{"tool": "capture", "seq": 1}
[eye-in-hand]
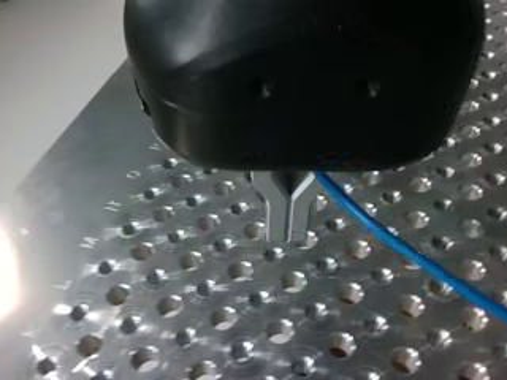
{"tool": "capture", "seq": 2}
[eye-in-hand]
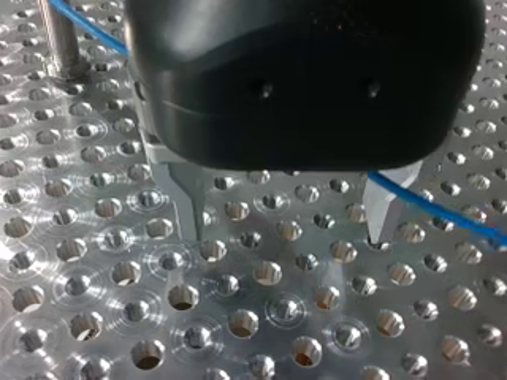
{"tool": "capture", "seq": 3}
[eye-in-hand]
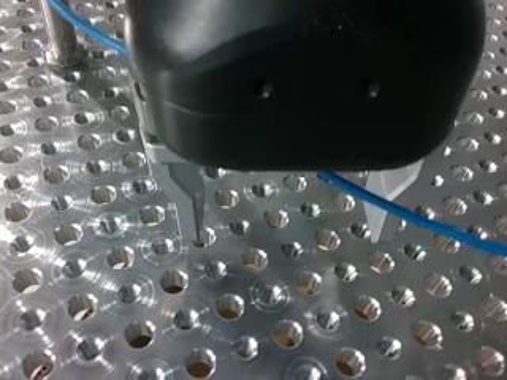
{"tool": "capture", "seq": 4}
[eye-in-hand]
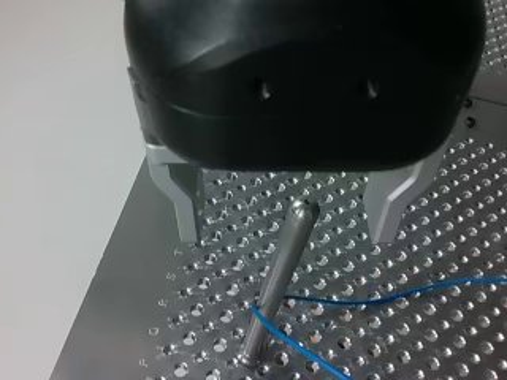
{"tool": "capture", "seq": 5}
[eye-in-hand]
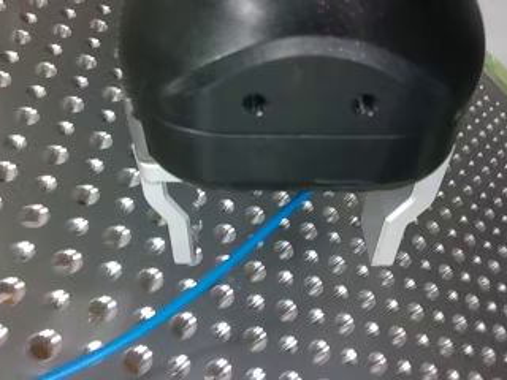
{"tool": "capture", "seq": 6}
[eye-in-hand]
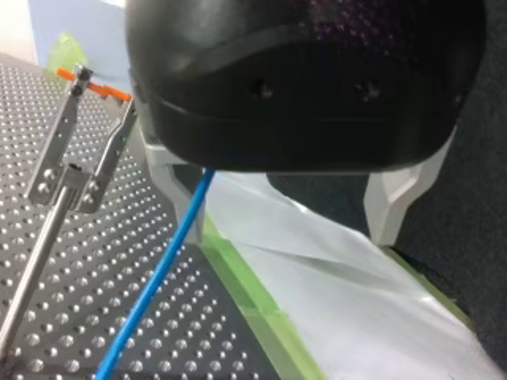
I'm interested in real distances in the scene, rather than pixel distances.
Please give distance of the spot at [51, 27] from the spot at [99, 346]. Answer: Roughly 73.6cm.
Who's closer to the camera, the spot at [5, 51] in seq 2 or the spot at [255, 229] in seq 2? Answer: The spot at [255, 229] in seq 2 is closer.
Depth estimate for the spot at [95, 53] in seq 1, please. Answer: 31.1cm, roughly.
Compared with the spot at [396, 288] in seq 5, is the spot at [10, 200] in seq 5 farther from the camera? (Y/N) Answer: N.
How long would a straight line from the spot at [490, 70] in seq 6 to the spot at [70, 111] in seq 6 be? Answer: Around 62.9cm.
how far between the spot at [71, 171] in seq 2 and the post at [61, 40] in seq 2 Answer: Roughly 6.2cm in a straight line.
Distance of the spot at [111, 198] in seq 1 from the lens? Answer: The spot at [111, 198] in seq 1 sits about 20.9cm away.
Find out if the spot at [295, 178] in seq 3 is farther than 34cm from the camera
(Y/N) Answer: N.
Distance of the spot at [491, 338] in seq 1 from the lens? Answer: Close to 15.4cm.
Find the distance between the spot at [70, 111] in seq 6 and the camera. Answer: Close to 19.8cm.
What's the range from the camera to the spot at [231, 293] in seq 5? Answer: I'd estimate 23.9cm.
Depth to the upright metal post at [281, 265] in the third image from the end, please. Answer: Around 21.1cm.
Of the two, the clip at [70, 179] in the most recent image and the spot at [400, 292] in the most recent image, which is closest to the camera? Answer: Closer: the clip at [70, 179] in the most recent image
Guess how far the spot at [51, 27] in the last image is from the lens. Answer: 87.0cm from the camera.
